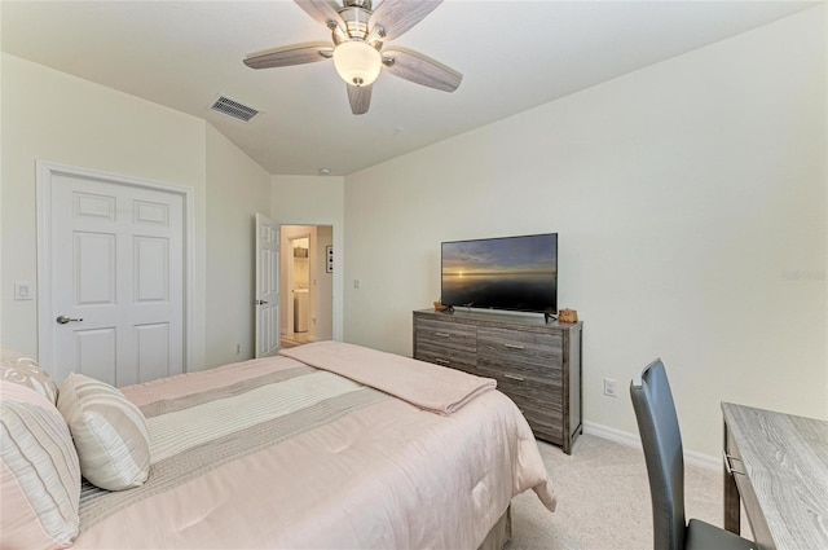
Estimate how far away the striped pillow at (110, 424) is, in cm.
89.6
